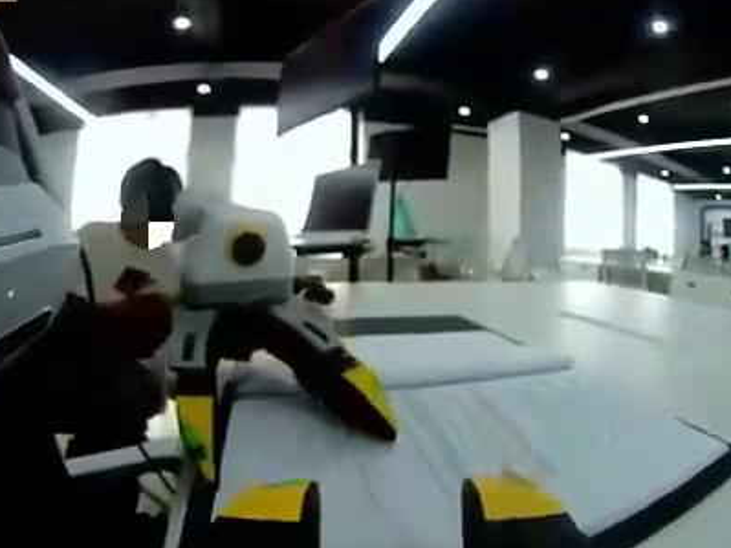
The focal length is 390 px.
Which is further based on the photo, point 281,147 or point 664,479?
point 281,147

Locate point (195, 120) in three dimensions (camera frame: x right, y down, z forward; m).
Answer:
(-2.215, -2.009, 4.407)

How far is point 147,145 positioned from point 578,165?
6.077 metres

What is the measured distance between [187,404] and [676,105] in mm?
5448

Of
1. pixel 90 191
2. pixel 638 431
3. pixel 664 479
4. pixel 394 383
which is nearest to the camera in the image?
pixel 664 479

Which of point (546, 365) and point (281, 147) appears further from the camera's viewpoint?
point (281, 147)

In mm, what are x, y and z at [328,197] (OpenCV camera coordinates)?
(-125, -261, 1295)

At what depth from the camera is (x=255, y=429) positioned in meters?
0.224

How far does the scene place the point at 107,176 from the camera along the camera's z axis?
4143mm

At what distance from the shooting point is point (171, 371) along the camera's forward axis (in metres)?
0.200

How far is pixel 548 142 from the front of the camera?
14.868 feet

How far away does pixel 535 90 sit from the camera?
13.246ft

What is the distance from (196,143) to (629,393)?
5122mm

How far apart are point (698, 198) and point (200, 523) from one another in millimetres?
7707

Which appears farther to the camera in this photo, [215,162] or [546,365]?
[215,162]

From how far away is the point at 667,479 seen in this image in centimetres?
14.3

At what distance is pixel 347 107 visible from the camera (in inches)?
43.98

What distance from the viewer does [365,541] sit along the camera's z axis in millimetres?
130

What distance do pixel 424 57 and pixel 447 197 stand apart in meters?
1.973

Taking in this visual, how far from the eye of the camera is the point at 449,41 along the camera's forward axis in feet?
10.870

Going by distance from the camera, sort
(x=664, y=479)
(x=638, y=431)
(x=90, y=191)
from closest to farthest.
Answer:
(x=664, y=479), (x=638, y=431), (x=90, y=191)

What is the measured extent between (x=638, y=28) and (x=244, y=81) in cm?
424.8

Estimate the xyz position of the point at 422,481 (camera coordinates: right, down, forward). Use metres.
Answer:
(0.028, 0.104, 0.175)
